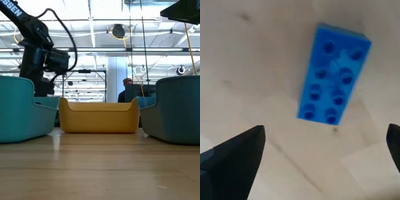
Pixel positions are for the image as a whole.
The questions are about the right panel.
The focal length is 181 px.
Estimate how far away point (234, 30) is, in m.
0.126
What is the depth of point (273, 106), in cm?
16.1
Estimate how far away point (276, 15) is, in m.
0.120
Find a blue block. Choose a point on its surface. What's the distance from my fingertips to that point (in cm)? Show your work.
Where the fingertips would meet: at (329, 133), depth ≈ 11.0 cm
Blue block: at (334, 72), depth ≈ 11.8 cm
Forward = object depth - fingertip depth = 11.8 - 11.0 = 0.8 cm
Right of the fingertips ≈ 0.4 cm
Down from the fingertips ≈ -3.8 cm
Distance = √(forward² + right² + down²) = √(0.8² + 0.4² + (-3.8)²) = 3.9 cm
